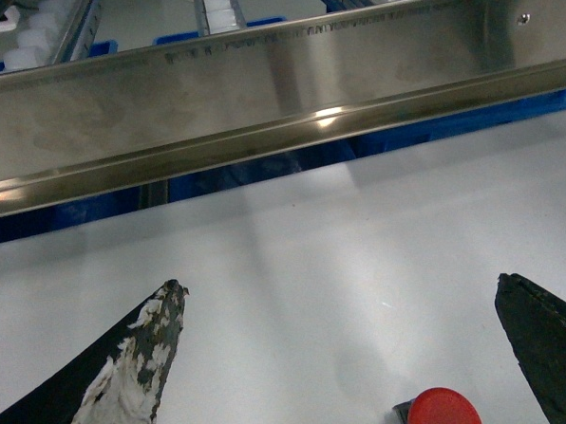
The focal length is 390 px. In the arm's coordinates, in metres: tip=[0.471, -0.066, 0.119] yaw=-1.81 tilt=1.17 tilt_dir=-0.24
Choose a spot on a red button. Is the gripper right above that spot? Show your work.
Red button: pixel (443, 407)
Where the gripper would land: (334, 411)
Offset right in the picture ≈ 0.055 m
Offset up in the picture ≈ -0.009 m
Picture right, in the arm's axes = (cos(yaw), sin(yaw)) = (cos(-1.81), sin(-1.81)) = (-0.237, -0.972)
Picture up, in the arm's axes = (-sin(yaw), cos(yaw)) = (0.972, -0.237)
Move = offset right · picture right + offset up · picture up = 0.055 · (-0.237, -0.972) + (-0.009) · (0.972, -0.237) = (-0.022, -0.051) m
Target = tip + move = (0.471, -0.066) + (-0.022, -0.051) = (0.449, -0.117) m
Length of the move = √((-0.022)² + (-0.051)²) = 0.056 m
Lined up (within 0.02 m)? 0.056 ≥ 0.02, so no
